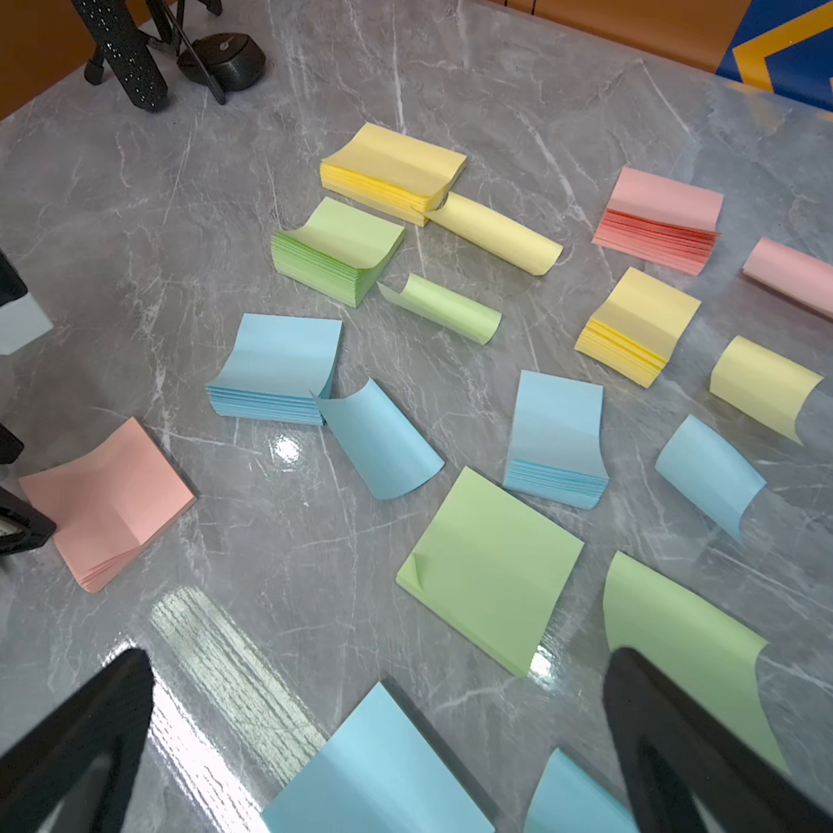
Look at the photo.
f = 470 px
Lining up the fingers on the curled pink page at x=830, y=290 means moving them twelve inches to the right and one inch up.
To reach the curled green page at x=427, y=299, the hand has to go right.
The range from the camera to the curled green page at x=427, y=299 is thirteen inches.
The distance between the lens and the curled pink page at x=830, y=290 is twelve inches.
